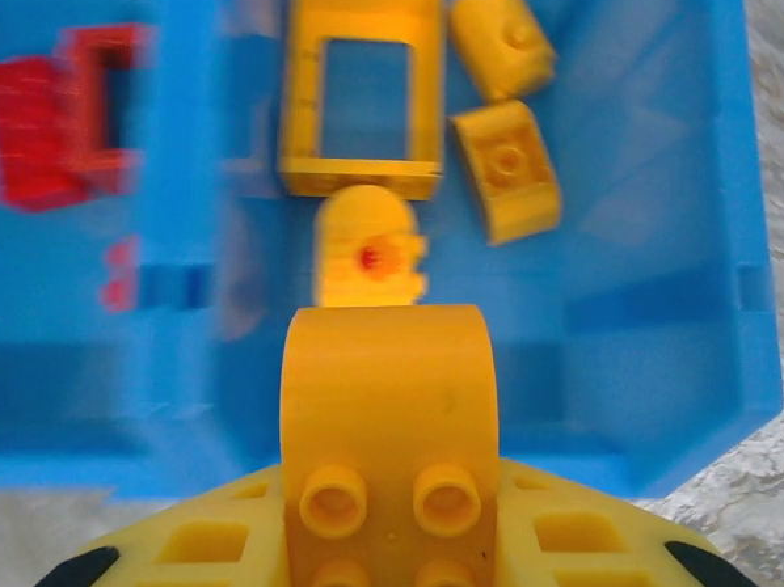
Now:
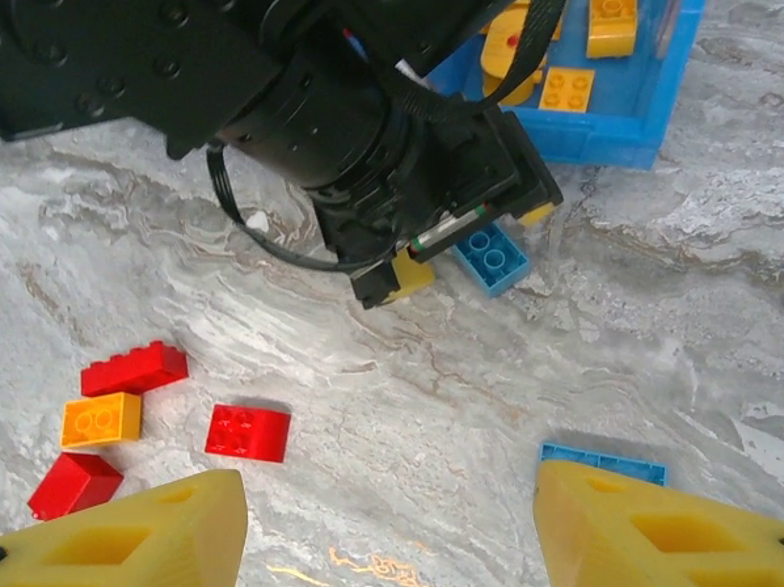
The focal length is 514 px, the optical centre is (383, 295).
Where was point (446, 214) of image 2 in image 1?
out of view
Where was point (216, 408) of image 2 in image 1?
out of view
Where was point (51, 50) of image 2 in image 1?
moved
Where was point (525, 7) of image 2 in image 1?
[374, 187]
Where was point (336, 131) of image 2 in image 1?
out of view
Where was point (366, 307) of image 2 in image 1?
out of view
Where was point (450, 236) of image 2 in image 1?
out of view
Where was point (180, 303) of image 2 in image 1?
out of view
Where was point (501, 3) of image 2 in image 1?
moved
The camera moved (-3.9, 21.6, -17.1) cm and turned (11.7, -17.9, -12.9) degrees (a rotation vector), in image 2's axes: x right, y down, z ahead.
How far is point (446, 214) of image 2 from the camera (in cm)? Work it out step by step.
Same point in image 1: out of view, so can't triangulate
Depth by eye ≈ 24.1 cm
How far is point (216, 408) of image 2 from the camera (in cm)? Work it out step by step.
Same point in image 1: out of view, so can't triangulate
Depth by eye ≈ 33.7 cm
